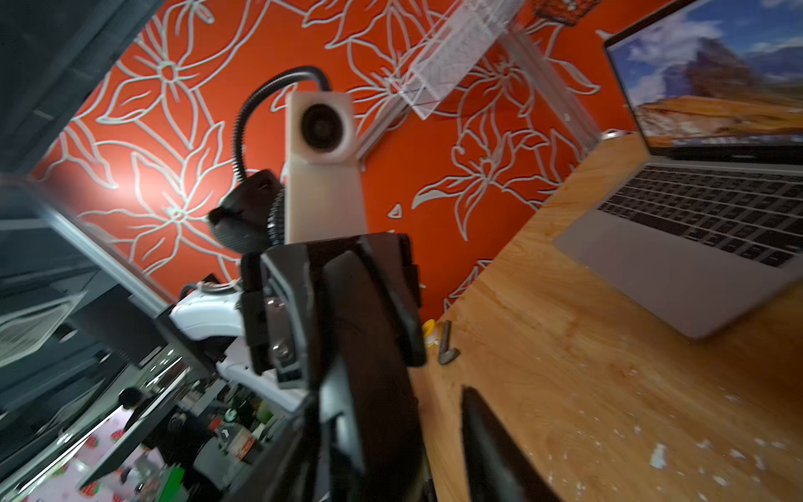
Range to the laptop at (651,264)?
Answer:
36.2 cm.
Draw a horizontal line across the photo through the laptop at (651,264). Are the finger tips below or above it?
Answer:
Below.
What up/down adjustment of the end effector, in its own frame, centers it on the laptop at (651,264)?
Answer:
9.5 cm down.
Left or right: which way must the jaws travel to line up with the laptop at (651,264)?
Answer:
Right.
